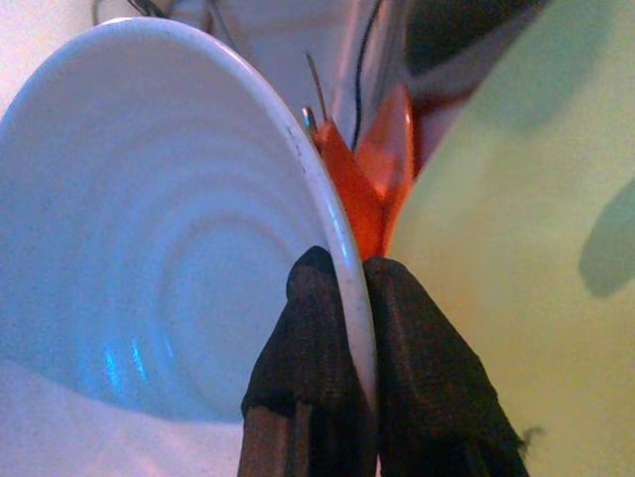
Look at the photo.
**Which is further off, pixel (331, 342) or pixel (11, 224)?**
Pixel (11, 224) is further away.

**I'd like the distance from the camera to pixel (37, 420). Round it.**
Maybe 15cm.

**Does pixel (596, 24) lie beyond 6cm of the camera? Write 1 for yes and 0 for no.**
1

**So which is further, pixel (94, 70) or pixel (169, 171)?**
That's pixel (169, 171).

